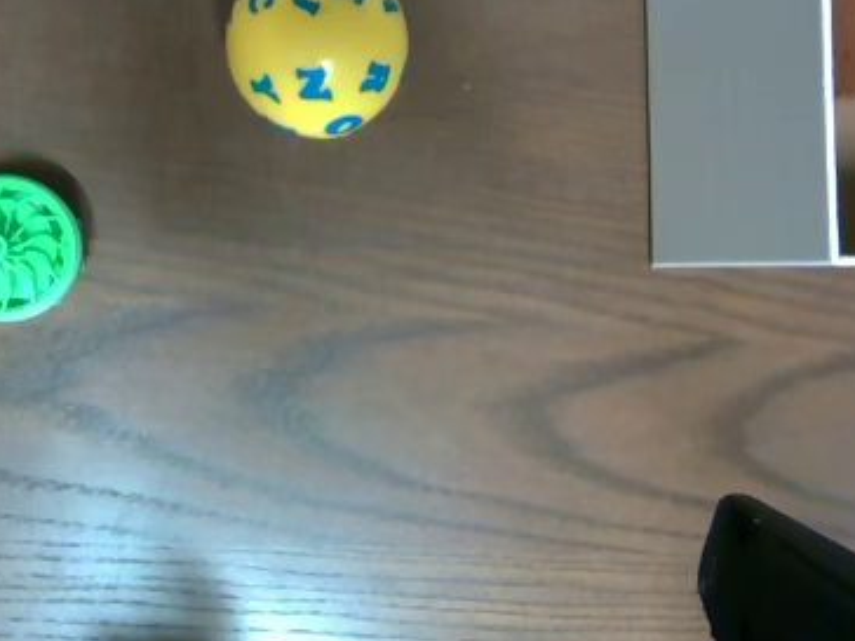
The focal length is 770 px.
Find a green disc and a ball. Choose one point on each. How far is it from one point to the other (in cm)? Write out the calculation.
Green disc: at (3, 240), depth: about 26.6 cm
Ball: at (315, 31), depth: about 24.7 cm
Gap across the image: about 12.9 cm
Depth gap = 26.6 - 24.7 = 1.9 cm
Distance = sqrt(gap across the image^2 + depth gap^2) = sqrt(12.9^2 + 1.9^2) = 13.0 cm
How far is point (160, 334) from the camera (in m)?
0.301
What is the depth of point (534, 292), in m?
0.327
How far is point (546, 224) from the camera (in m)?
0.328
